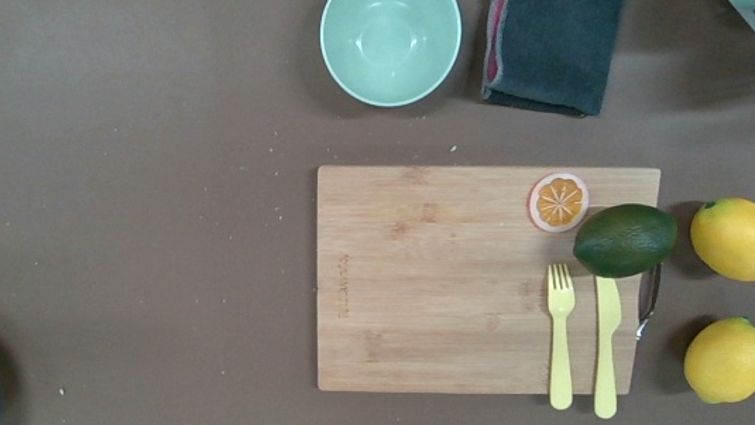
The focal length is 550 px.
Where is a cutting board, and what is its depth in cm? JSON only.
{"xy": [433, 259], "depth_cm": 54.6}
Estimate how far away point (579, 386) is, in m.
0.571
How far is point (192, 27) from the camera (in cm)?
52.3
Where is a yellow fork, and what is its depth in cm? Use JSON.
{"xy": [559, 277], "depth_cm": 53.9}
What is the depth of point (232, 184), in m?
0.555
